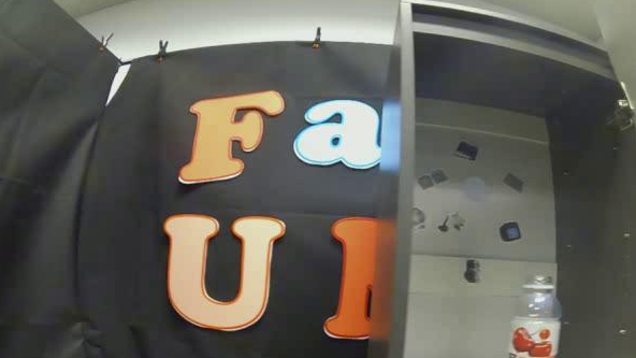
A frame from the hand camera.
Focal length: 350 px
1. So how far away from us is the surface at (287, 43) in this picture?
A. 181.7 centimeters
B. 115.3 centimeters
B
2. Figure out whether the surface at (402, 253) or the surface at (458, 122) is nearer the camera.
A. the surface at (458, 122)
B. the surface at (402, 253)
B
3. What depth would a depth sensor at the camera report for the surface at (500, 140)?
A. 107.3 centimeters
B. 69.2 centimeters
B
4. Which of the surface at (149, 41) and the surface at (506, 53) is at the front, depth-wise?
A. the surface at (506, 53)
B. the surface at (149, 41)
A
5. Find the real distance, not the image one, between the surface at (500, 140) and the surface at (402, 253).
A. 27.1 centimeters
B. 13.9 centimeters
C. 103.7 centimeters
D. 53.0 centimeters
D
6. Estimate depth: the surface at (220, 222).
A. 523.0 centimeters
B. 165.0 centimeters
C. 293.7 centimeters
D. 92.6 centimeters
D
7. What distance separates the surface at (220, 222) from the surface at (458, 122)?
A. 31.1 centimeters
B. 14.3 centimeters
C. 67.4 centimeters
C
